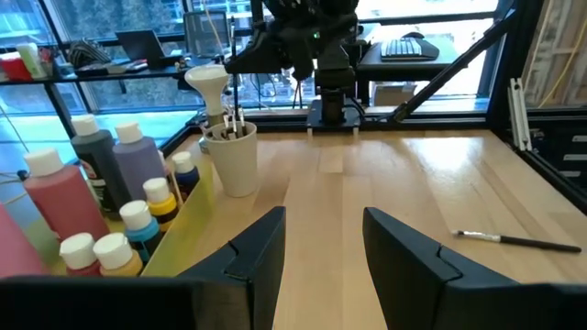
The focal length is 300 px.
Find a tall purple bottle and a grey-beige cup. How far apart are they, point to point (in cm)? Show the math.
Tall purple bottle: pixel (135, 149), depth ≈ 36.4 cm
Grey-beige cup: pixel (233, 154), depth ≈ 45.1 cm
Offset across the image ≈ 10.3 cm
Depth offset = 45.1 - 36.4 = 8.7 cm
Straight-line distance = √(offset across the image² + depth offset²) = √(10.3² + 8.7²) = 13.5 cm
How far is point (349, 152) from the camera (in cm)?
61.3
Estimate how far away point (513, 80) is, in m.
0.597
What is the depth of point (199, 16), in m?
2.947
